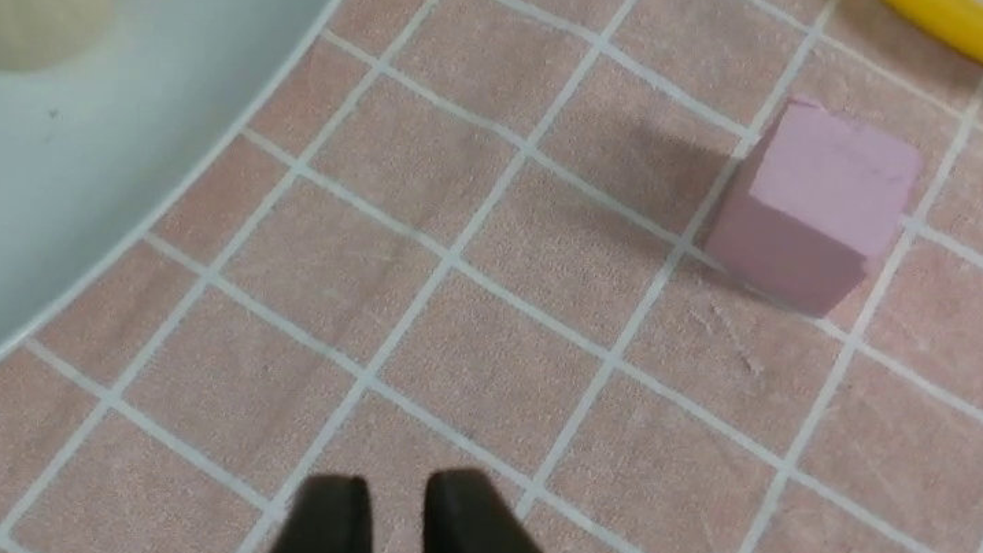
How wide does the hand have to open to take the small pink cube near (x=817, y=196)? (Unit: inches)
1.5 in.
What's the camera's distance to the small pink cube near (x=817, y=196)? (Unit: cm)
29.9 cm.
